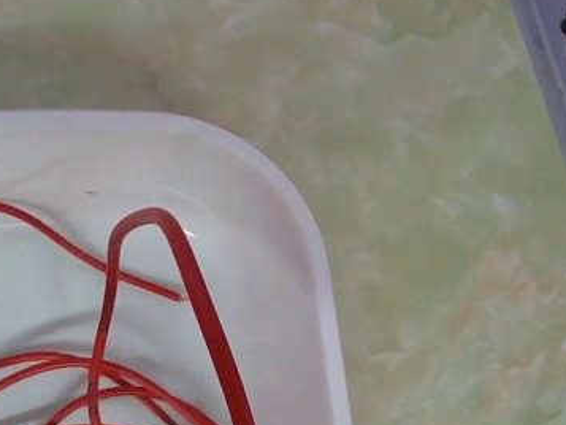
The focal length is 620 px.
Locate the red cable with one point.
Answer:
[213,333]

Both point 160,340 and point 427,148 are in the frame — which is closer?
point 160,340

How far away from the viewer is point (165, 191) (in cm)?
20.8

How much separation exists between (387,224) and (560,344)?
99mm

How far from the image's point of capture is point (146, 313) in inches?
8.74

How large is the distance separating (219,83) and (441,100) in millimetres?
104

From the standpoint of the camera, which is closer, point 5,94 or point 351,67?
point 5,94

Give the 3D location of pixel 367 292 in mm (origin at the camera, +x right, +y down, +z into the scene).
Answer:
(35, 34, 257)

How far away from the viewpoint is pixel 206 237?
8.98 inches

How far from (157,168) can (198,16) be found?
9.7 cm

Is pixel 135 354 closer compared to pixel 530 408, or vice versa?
pixel 135 354

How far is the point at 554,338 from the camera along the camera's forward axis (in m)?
0.281

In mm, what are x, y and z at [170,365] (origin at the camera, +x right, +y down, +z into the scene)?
(-41, 56, 220)

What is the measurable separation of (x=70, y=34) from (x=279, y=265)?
0.128 meters

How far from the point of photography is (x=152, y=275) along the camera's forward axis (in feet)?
0.741

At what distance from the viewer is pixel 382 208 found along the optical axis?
26.9 centimetres

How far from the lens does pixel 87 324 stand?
215 millimetres

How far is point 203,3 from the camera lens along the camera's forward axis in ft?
0.871
